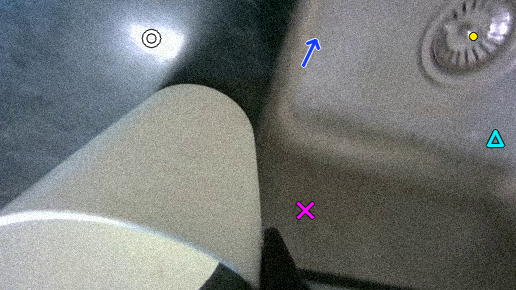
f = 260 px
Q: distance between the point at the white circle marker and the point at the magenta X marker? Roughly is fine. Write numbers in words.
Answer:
Twenty-four centimetres
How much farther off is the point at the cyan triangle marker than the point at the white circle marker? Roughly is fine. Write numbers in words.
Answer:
Twenty-three centimetres
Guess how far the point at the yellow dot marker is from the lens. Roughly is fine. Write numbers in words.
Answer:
Twenty-eight centimetres
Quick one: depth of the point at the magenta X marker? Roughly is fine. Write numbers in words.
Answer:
Thirty centimetres
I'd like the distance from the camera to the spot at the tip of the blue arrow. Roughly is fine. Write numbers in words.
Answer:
Twenty-eight centimetres
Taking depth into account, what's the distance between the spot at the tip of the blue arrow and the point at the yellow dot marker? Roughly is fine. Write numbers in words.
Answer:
Seventeen centimetres
